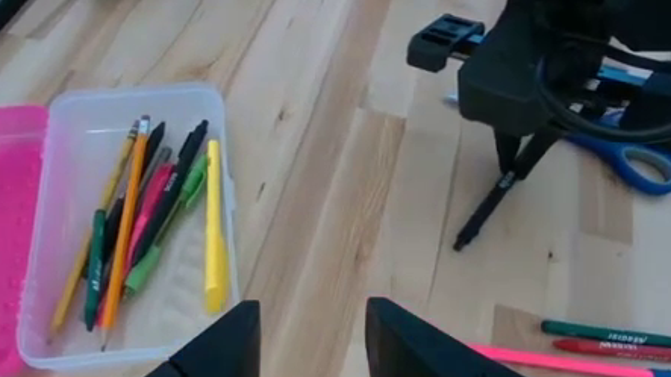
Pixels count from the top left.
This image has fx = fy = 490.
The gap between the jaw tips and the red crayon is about 277 mm.
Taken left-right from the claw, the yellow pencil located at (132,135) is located 121 mm left.
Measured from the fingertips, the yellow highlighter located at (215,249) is 235 mm away.
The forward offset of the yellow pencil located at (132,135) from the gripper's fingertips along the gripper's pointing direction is 297 mm.
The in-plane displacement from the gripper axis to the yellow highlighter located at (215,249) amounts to 49 mm left and 68 mm down.
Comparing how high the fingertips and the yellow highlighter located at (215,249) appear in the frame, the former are lower.
